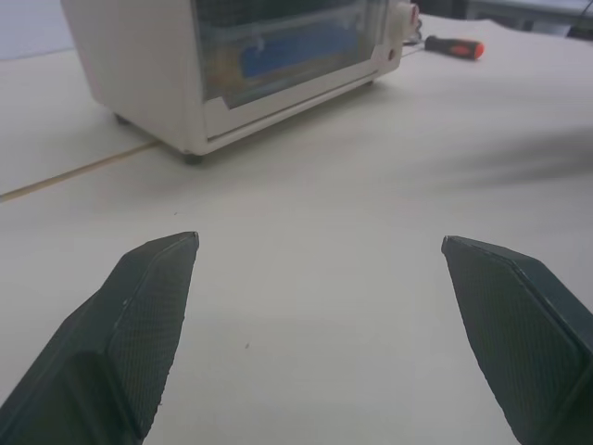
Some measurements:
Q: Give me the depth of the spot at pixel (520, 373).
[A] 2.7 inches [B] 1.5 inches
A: [A]
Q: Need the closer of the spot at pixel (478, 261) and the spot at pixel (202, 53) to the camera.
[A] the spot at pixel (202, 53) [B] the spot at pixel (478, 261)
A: [B]
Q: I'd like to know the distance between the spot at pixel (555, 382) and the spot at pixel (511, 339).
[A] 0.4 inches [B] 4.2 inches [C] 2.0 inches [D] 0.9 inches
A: [A]
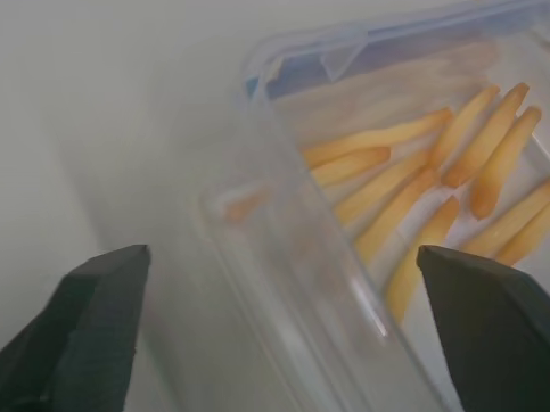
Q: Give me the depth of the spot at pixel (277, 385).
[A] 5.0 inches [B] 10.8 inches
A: [A]
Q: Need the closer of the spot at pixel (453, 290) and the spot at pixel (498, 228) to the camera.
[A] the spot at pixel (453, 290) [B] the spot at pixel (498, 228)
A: [A]
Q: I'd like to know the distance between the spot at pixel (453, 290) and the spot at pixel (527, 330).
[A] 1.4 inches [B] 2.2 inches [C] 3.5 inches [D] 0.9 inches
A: [D]
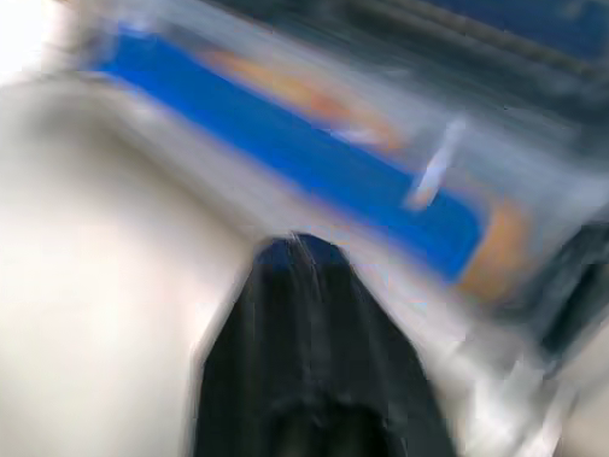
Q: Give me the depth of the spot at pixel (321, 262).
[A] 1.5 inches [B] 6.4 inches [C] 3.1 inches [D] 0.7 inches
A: [C]
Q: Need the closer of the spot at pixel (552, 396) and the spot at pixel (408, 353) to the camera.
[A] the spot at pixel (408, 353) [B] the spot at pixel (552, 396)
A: [A]
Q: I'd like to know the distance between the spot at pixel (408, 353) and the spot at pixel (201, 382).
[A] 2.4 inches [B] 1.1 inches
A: [B]
